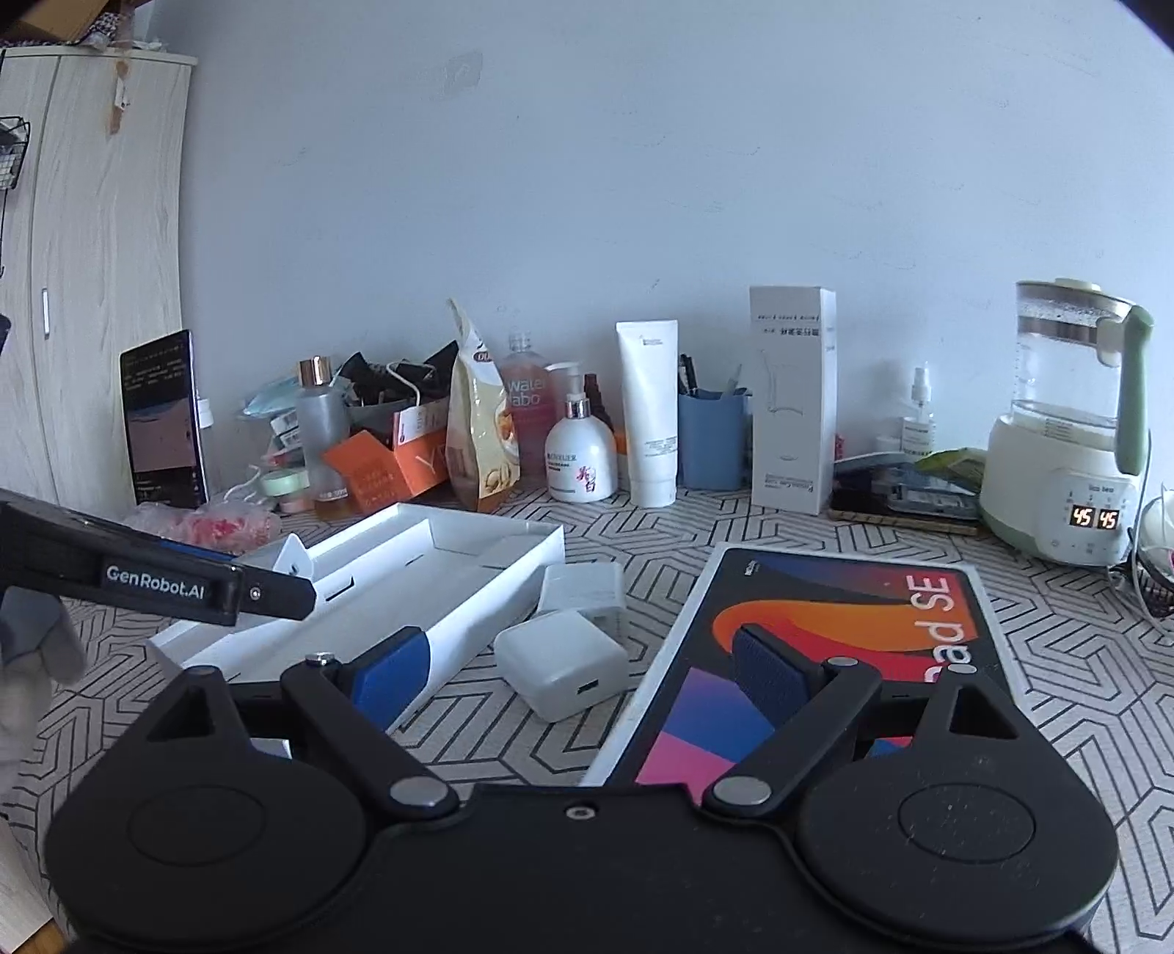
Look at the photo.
Compared to 100 millimeters, is the white tube seen at (646, 343) wider? Return a boolean. False
Any idea how far the white tube seen at (646, 343) is from the white box seen at (792, 323), in mm? Just the number. 138
How far away does the white tube seen at (646, 343) sit from the point where this was shot, in mm? Just the number. 495
What is the maximum extent of the white tube seen at (646, 343), in mm? Just the number. 180
